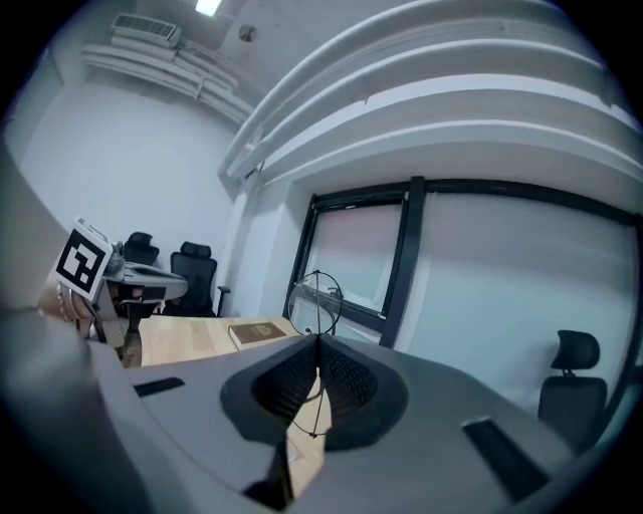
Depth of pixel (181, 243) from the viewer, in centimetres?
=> around 132.2 centimetres
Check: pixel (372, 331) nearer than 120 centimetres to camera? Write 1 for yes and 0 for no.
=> 1
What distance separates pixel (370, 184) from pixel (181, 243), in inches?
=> around 76.8 inches
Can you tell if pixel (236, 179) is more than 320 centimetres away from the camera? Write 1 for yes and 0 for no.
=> 0
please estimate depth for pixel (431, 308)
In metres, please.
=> around 0.674 metres
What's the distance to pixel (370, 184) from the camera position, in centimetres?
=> around 97.5 centimetres
